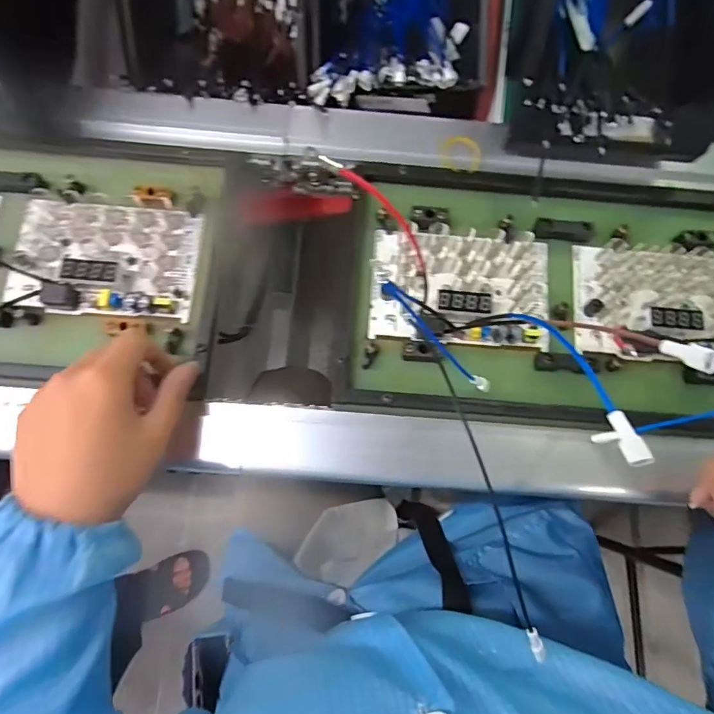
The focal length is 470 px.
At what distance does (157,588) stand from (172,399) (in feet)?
2.752

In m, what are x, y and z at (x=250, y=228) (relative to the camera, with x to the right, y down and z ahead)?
(-0.164, -0.198, 0.754)

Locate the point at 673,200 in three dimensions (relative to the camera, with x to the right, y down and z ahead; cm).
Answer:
(26.2, -12.9, 38.5)

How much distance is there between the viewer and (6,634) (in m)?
0.226

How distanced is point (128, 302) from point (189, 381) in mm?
85

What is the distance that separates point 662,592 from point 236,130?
1134 millimetres

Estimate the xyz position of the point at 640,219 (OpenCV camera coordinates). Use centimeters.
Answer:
(23.8, -11.5, 39.1)

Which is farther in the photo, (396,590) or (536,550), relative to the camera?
(536,550)

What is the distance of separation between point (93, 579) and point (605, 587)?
486mm

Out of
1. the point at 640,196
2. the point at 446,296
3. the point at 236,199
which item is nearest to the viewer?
the point at 446,296

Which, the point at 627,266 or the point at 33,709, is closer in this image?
the point at 33,709

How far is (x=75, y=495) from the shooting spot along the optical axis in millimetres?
253

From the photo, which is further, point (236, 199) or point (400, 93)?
point (236, 199)

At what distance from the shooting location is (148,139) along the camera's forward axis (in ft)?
1.305

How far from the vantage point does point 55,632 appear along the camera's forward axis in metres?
0.239

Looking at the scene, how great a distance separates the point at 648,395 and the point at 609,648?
0.892ft

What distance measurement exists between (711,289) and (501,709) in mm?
340

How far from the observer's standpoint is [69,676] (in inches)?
9.66

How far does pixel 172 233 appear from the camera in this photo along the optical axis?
0.378m

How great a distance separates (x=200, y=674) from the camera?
0.462m

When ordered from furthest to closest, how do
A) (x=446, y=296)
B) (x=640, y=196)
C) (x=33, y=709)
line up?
(x=640, y=196) > (x=446, y=296) > (x=33, y=709)

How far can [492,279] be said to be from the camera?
0.367 m

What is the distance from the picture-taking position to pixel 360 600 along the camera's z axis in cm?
41.1
